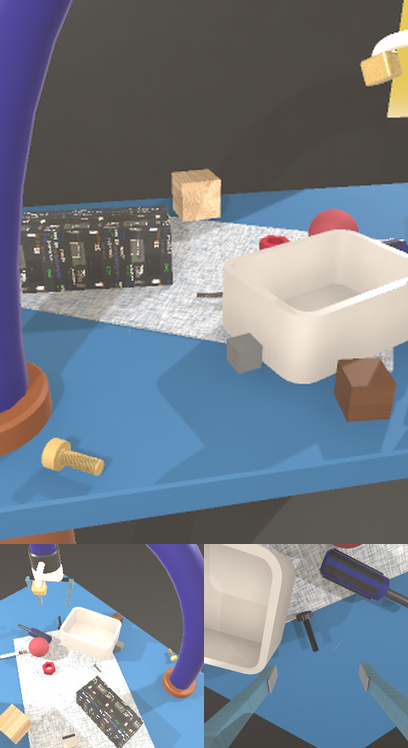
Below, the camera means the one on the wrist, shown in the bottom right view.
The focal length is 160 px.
Are my finger tips less than 7.4 cm off from the bin?
no
How much more must the gripper move forward for its fingers to be level with the bolt? Answer in cm.
The forward distance from the fingertips along the approach axis to the bolt is 6.2 cm.
Estimate the straight-line distance from the gripper tips to the screwdriver. Answer in cm.
The straight-line distance between the gripper tips and the screwdriver is 9.6 cm.
need to line the fingers up with the bolt, which way, left or right?
From the hand's current position, the bolt is to the left.
